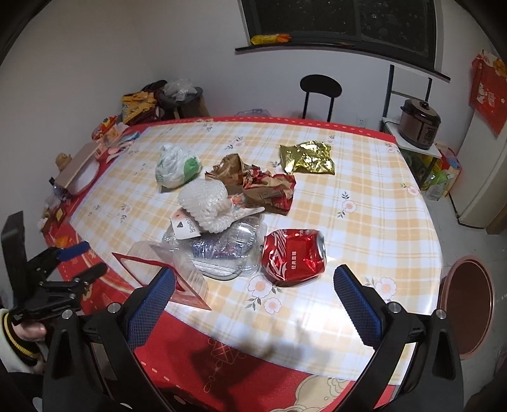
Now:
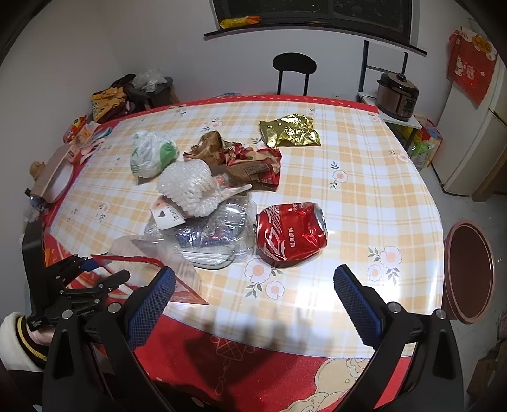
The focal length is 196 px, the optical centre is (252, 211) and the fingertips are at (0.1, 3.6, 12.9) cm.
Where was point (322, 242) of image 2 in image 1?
[320, 268]
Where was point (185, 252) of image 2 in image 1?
[197, 262]
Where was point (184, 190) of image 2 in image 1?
[202, 208]
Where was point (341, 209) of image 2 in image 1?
[344, 238]
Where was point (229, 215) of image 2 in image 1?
[240, 233]
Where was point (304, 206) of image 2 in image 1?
[309, 232]
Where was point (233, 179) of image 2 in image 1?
[249, 199]
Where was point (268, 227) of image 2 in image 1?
[273, 249]
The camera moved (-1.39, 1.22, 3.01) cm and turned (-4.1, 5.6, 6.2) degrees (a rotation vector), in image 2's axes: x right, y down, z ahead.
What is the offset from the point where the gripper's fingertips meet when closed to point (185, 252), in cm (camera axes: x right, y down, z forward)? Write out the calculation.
Same point in image 1: (197, 262)
Lens distortion: small
Corrected for the turn = (197, 262) rotated by (4.1, -5.6, -6.2) degrees = (182, 255)
Disparity in x = 182 - 185 = -3 px, too small to triangulate
Depth: about 29.0 cm
Right of the camera: about -10.5 cm
Down from the camera: about 6.6 cm
From the fingertips = (right, down, depth) - fingertips = (-10.5, 6.6, 29.0) - (0.1, 3.6, 12.9) = (-10.6, 3.0, 16.1) cm
Between the fingers? no
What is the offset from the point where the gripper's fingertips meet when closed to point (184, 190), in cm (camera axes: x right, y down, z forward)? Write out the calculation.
Same point in image 1: (202, 208)
Lens distortion: too large to triangulate
Depth: about 24.0 cm
Right of the camera: about -8.7 cm
Down from the camera: about -2.7 cm
From the fingertips = (right, down, depth) - fingertips = (-8.7, -2.7, 24.0) - (0.1, 3.6, 12.9) = (-8.8, -6.3, 11.1) cm
Between the fingers? no
